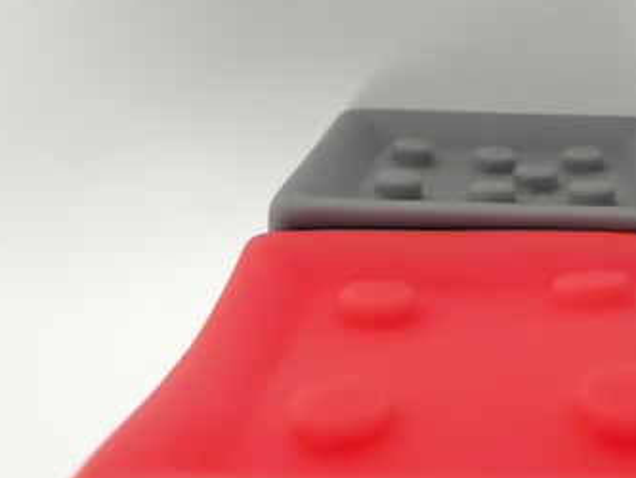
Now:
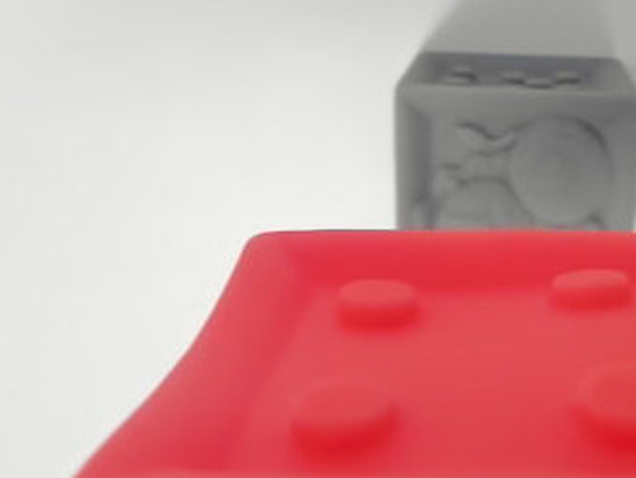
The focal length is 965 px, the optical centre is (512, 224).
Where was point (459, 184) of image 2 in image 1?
hidden
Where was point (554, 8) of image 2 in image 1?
[562, 41]
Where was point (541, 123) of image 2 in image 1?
hidden
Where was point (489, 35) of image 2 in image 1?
[458, 84]
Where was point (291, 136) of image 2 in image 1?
[145, 243]
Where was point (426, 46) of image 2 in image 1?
[357, 103]
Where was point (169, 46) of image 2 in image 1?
out of view
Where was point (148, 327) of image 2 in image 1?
out of view
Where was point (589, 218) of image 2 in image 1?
hidden
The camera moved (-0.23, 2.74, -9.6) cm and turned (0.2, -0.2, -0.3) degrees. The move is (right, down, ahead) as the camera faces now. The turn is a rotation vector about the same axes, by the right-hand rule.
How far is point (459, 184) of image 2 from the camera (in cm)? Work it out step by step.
Same point in image 1: hidden, so can't triangulate
Estimated depth ~ 21.6 cm
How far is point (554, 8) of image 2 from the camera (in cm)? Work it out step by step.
Same point in image 1: (562, 41)
Lens distortion: small
Without the rotation = (562, 41) rotated by (-0.2, 0.2, 0.3) degrees = (566, 45)
Parallax in y = 45 - 8 = 37 px
Pixels from centre = 45 - 224 = -179 px
Depth = (focal length * move down - pixels from centre * move ahead) / parallax = (965 * 2.74 - (-179) * (-9.6)) / 37 = (2644.1 - 1718.4) / 37 = 925.7 / 37 = 25.0 cm
